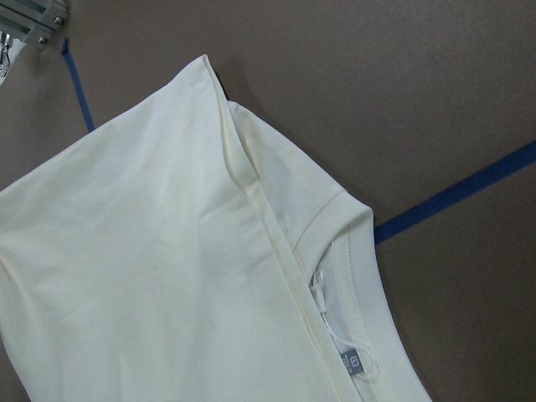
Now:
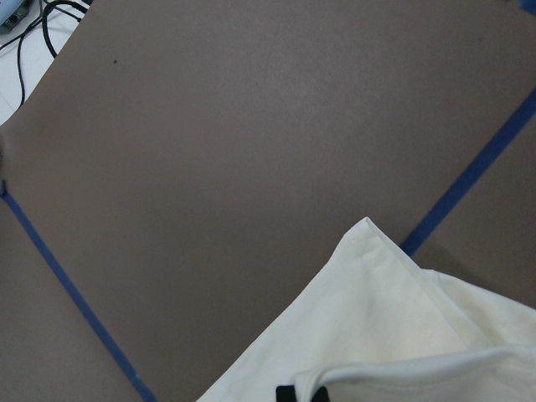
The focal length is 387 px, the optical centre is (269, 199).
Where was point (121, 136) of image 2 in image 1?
[172, 19]
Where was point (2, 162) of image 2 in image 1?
[69, 19]
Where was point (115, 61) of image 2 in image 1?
out of view
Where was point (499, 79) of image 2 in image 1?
out of view
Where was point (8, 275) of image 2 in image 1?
[56, 128]
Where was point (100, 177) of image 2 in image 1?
[145, 58]
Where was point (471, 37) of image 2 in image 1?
out of view
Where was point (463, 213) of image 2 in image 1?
[478, 205]
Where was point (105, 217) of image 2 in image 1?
[141, 99]
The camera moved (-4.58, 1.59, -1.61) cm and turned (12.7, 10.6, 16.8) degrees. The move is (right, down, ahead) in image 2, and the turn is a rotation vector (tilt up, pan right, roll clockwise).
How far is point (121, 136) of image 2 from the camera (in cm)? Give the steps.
Match in image 1: (172, 19)
Lens distortion: small
Without the rotation = (172, 19) rotated by (-12.7, -10.6, -16.8) degrees = (64, 150)
Disparity in x = 64 - 121 = -57 px
Pixels from centre = 64 - 269 = -205 px
Depth = (focal length × move right - pixels from centre × move ahead) / disparity = (387 × (-4.58) - (-205) × (-1.61)) / (-57) = (-1772.46 - 330.05) / (-57) = -2102.51 / (-57) = 36.9 cm
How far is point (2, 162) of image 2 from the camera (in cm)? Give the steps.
Match in image 1: (69, 19)
Lens distortion: small
Without the rotation = (69, 19) rotated by (-12.7, -10.6, -16.8) degrees = (-51, 176)
Disparity in x = -51 - 2 = -53 px
Pixels from centre = -51 - 269 = -320 px
Depth = (focal length × move right - pixels from centre × move ahead) / disparity = (387 × (-4.58) - (-320) × (-1.61)) / (-53) = (-1772.46 - 515.2) / (-53) = -2287.66 / (-53) = 43.2 cm
